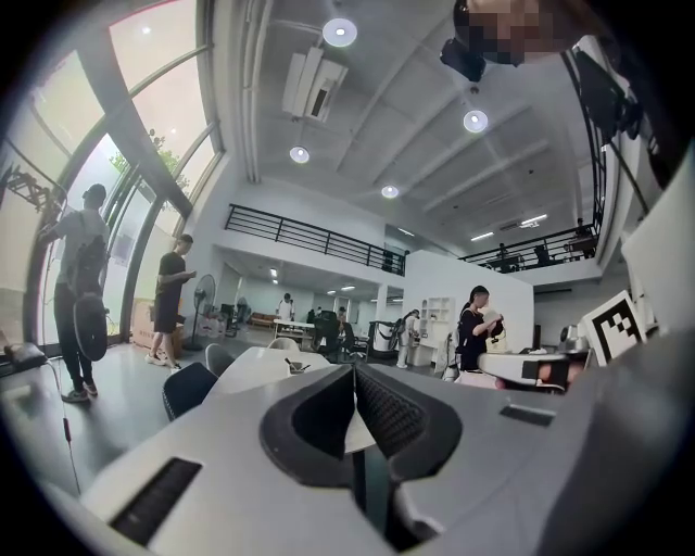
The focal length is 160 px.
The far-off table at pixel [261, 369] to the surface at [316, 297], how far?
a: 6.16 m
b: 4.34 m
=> a
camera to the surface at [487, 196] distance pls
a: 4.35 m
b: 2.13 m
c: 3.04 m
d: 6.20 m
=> a
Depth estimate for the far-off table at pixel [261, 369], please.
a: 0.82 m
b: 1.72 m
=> a
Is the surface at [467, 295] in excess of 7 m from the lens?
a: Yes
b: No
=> b
